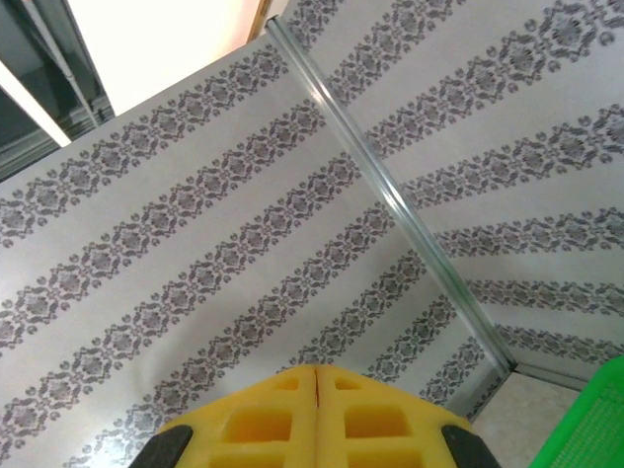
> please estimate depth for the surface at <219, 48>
That's 345.7cm.
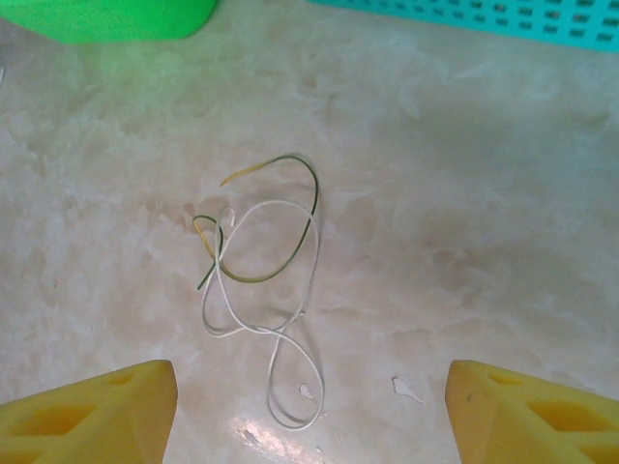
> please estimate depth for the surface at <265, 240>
That's 23.2cm.
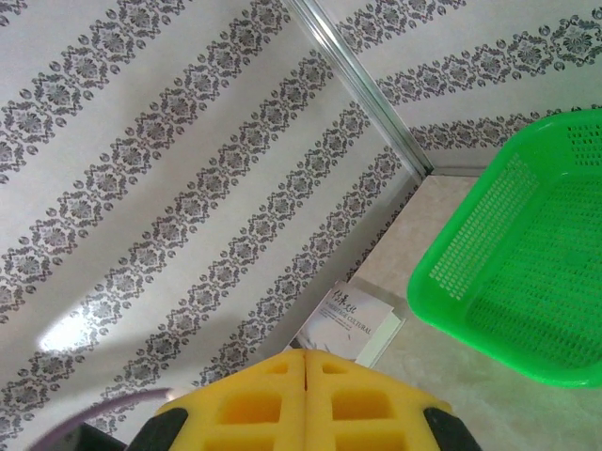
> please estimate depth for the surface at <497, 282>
That's 54.0cm.
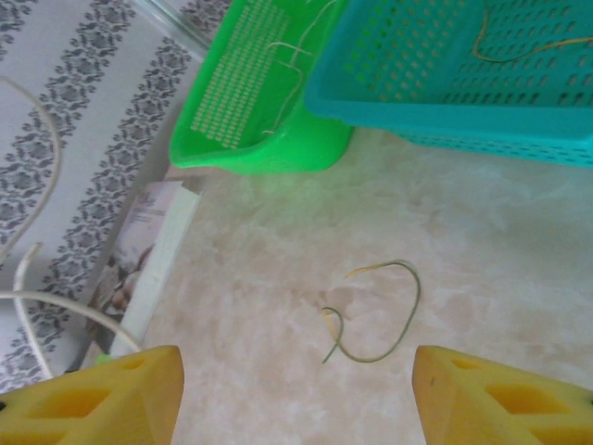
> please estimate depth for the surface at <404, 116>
That's 20.4cm.
